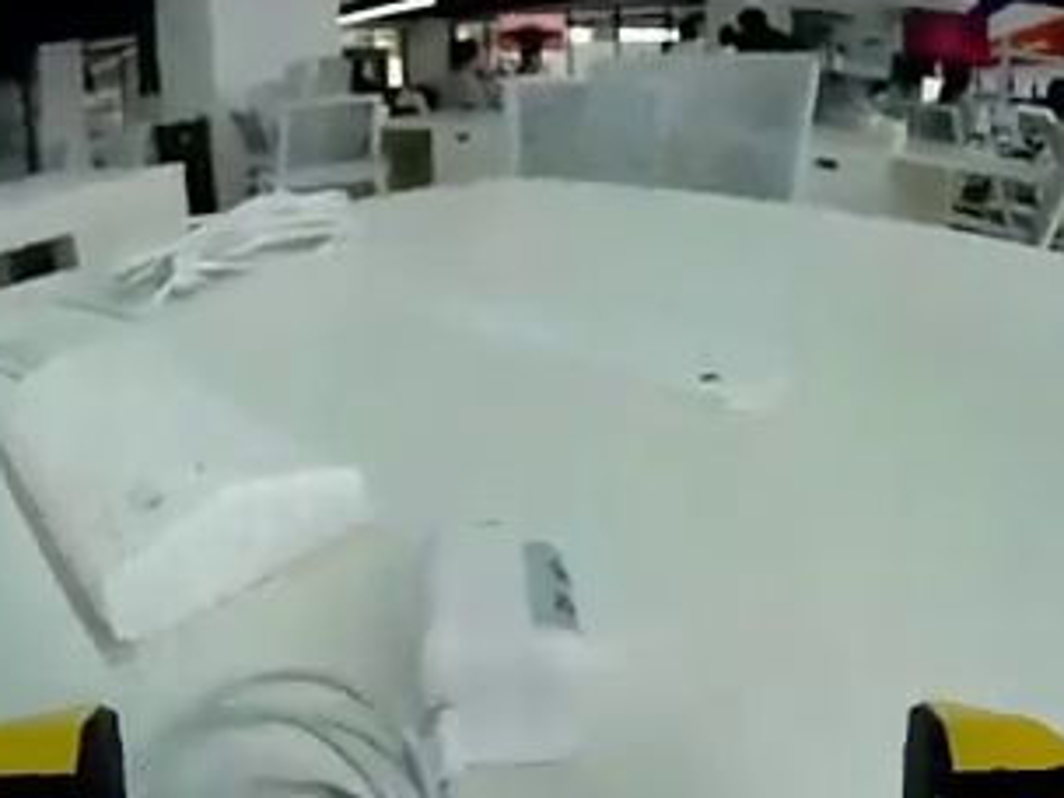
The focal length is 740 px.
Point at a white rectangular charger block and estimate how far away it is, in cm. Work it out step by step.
Location: (502, 649)
Edges: (425, 647), (586, 647)
Size in the image = 586 - 425 = 161 px
Actual size ≈ 3.1 cm
Distance from the camera = focal length × actual size / size in the image = 740 × 3.1 / 161 = 14.2 cm
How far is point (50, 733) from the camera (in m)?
0.087
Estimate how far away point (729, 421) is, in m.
0.303
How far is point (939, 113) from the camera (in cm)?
247.4
